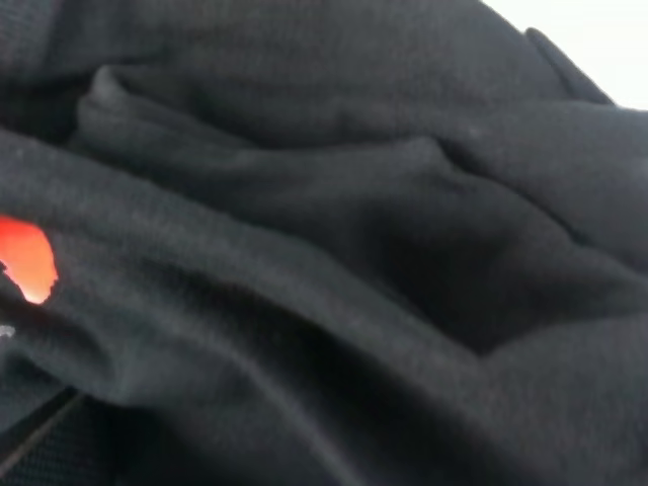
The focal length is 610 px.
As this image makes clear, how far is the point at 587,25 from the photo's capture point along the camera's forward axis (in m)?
0.125

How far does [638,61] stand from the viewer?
0.126 metres
